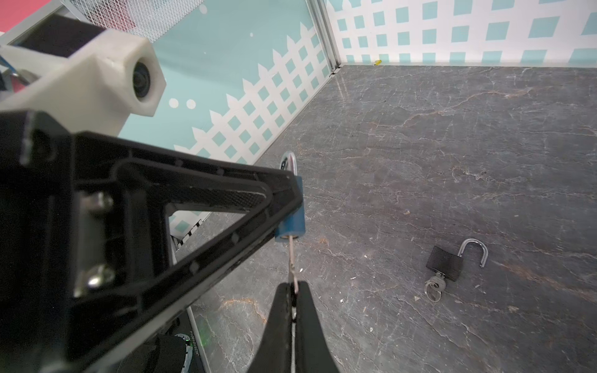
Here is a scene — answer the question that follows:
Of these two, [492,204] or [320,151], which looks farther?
[320,151]

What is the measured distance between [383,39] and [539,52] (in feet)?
1.004

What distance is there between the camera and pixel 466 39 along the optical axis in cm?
43.5

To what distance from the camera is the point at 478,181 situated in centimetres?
30.2

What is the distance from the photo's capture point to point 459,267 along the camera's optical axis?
0.253 m

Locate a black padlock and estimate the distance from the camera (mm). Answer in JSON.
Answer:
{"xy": [442, 263], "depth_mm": 259}

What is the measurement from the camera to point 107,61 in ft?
0.321

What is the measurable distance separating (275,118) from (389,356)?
59.3cm

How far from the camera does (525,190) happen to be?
271 mm

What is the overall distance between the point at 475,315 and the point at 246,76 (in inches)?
24.39

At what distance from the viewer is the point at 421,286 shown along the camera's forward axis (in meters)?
0.267

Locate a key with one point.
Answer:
[292, 258]

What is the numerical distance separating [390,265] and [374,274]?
0.085 ft

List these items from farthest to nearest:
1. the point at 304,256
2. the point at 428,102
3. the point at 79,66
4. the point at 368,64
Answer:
the point at 368,64 > the point at 428,102 > the point at 304,256 > the point at 79,66

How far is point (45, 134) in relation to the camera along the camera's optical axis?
2.40 inches

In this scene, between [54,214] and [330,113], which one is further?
[330,113]

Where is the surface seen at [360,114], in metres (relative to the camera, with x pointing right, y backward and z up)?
(0.160, -0.497, 0.142)

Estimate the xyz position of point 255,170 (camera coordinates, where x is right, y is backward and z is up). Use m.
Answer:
(-0.016, -0.088, 0.003)

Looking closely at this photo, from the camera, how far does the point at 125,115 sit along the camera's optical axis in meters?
0.117
